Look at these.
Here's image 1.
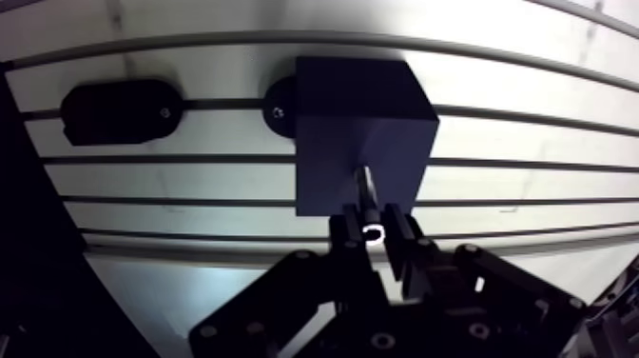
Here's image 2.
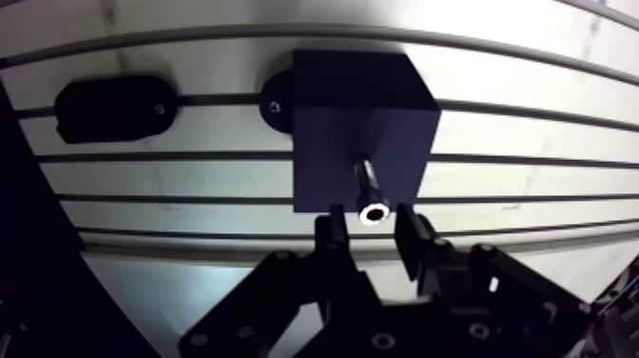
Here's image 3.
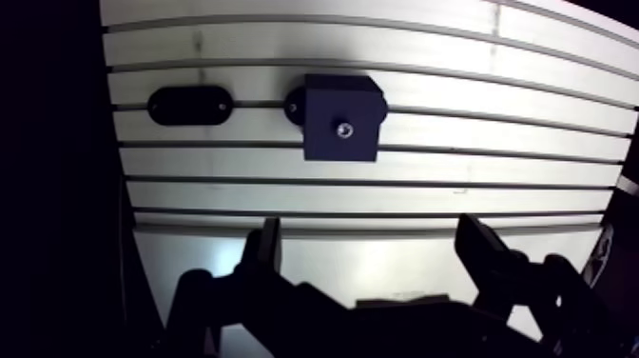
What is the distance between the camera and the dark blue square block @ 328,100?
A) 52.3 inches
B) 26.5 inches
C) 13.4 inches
C) 13.4 inches
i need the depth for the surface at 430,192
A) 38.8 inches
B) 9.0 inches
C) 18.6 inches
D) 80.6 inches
C) 18.6 inches
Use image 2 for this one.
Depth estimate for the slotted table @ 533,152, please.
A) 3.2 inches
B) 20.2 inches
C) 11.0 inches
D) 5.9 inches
C) 11.0 inches
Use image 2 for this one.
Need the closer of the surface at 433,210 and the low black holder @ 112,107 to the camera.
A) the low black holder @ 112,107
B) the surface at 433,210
A) the low black holder @ 112,107
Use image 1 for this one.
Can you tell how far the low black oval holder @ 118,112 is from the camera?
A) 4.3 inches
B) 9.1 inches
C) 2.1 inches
B) 9.1 inches
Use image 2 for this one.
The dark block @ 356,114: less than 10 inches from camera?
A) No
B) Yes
B) Yes
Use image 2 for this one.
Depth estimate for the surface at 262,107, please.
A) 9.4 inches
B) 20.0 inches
A) 9.4 inches
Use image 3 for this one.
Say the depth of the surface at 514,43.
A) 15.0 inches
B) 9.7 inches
A) 15.0 inches
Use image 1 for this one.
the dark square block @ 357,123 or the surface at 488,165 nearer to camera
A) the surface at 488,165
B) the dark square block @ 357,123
B) the dark square block @ 357,123
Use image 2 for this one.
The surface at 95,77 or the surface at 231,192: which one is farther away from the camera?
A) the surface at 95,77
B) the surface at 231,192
B) the surface at 231,192
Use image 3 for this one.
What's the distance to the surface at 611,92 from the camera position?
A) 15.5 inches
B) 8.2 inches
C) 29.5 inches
A) 15.5 inches
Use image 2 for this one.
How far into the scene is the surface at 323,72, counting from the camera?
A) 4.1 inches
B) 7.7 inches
B) 7.7 inches
